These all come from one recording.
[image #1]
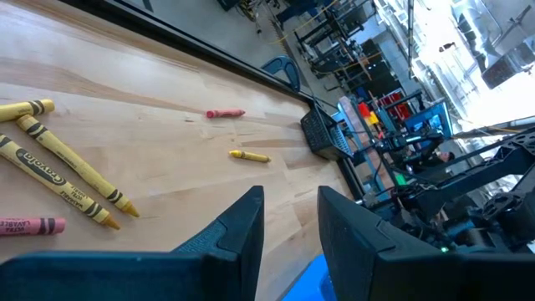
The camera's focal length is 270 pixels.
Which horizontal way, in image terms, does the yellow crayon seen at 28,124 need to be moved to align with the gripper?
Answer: right
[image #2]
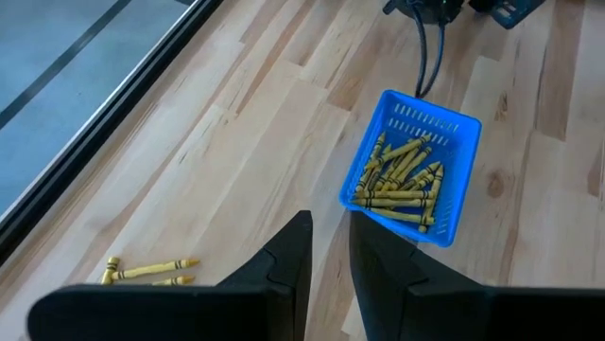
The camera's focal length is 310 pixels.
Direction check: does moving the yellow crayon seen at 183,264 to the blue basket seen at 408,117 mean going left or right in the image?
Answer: right
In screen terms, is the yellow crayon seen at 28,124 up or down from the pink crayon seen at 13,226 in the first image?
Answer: up
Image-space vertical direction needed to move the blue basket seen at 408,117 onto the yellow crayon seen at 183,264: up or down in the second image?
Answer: down
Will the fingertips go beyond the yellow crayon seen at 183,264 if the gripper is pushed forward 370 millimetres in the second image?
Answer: yes
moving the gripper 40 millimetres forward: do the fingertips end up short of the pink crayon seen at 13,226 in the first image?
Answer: no
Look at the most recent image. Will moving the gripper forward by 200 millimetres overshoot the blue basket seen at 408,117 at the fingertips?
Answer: no
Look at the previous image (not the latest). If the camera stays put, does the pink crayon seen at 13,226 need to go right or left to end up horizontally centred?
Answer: right
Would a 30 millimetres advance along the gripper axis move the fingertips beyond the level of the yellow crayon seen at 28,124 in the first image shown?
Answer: no
